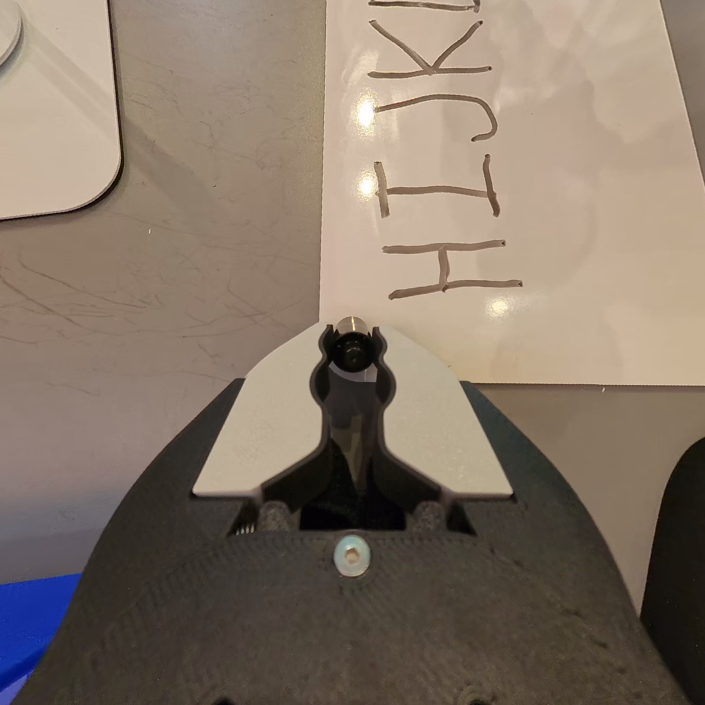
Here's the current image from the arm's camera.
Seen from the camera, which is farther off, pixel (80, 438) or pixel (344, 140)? pixel (344, 140)
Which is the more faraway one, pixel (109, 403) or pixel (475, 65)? pixel (475, 65)
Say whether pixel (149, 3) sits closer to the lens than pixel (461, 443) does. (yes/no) no
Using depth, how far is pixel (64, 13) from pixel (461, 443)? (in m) ~0.300 metres
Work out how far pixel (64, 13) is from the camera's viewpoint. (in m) ~0.167 metres
